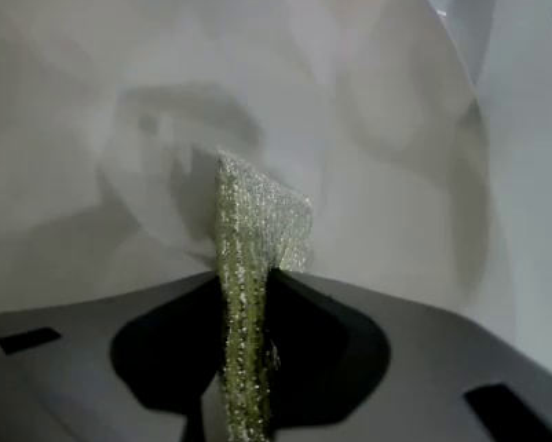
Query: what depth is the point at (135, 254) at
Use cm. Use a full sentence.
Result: The z-distance from the camera to the point at (135, 254) is 11.2cm.
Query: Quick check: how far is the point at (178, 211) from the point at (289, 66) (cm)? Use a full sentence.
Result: The vector from the point at (178, 211) to the point at (289, 66) has a length of 12.4cm.
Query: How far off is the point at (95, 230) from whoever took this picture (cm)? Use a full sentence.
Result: The point at (95, 230) appears at a camera distance of 10.2cm.
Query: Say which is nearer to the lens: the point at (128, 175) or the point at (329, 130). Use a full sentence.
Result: Out of the point at (128, 175) and the point at (329, 130), closest to the camera is the point at (128, 175).
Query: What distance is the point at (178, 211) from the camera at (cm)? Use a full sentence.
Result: The estimated depth of the point at (178, 211) from the camera is 11.6cm.
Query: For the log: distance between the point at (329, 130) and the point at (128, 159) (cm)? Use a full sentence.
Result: The straight-line distance between the point at (329, 130) and the point at (128, 159) is 13.4cm.
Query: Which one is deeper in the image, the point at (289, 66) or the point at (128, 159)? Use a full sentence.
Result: Out of the point at (128, 159) and the point at (289, 66), the one further from the camera is the point at (289, 66).
